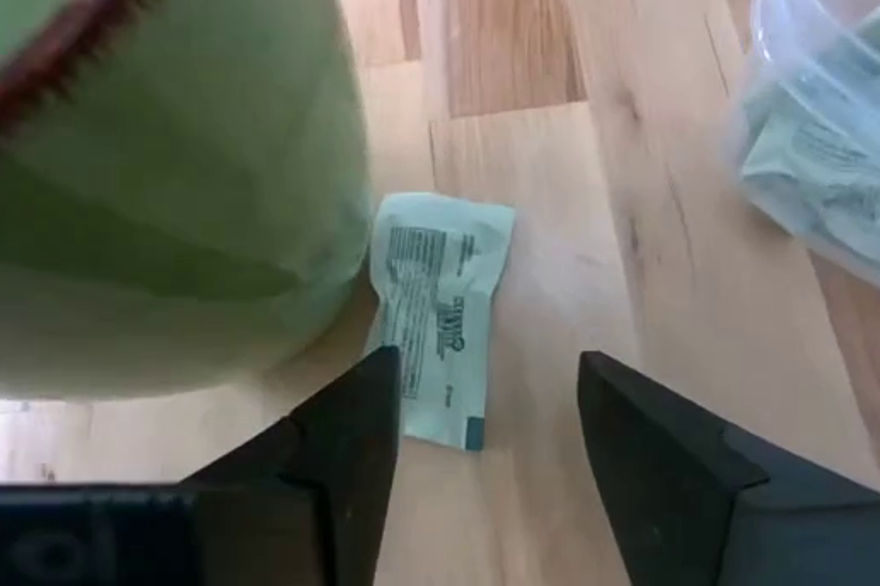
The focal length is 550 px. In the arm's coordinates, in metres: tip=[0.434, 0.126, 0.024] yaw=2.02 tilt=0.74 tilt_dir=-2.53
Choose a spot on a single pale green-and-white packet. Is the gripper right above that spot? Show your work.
Single pale green-and-white packet: at (442, 314)
Where the gripper would land: (505, 402)
Error right in the picture: about -0.015 m
Error up in the picture: about 0.020 m
Picture right, in the arm's axes = (cos(yaw), sin(yaw)) = (cos(2.02), sin(2.02)) = (-0.434, 0.901)
Picture up, in the arm's axes = (-sin(yaw), cos(yaw)) = (-0.901, -0.434)
Move = error right * picture right + error up * picture up = -0.015 * (-0.434, 0.901) + 0.020 * (-0.901, -0.434) = (-0.012, -0.022) m
Goal = tip + move = (0.434, 0.126) + (-0.012, -0.022) = (0.422, 0.104) m
Length of the move = sqrt((-0.012)^2 + (-0.022)^2) = 0.025 m
Lined up (within 0.02 m)? 0.025 >= 0.02, so no
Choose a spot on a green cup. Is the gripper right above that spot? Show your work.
Green cup: at (101, 176)
Where the gripper would land: (505, 402)
Error right in the picture: about -0.029 m
Error up in the picture: about 0.002 m
Picture right, in the arm's axes = (cos(yaw), sin(yaw)) = (cos(2.02), sin(2.02)) = (-0.434, 0.901)
Picture up, in the arm's axes = (-sin(yaw), cos(yaw)) = (-0.901, -0.434)
Move = error right * picture right + error up * picture up = -0.029 * (-0.434, 0.901) + 0.002 * (-0.901, -0.434) = (0.011, -0.027) m
Goal = tip + move = (0.434, 0.126) + (0.011, -0.027) = (0.445, 0.099) m
Length of the move = sqrt(0.011^2 + (-0.027)^2) = 0.029 m
Lined up (within 0.02 m)? 0.029 >= 0.02, so no
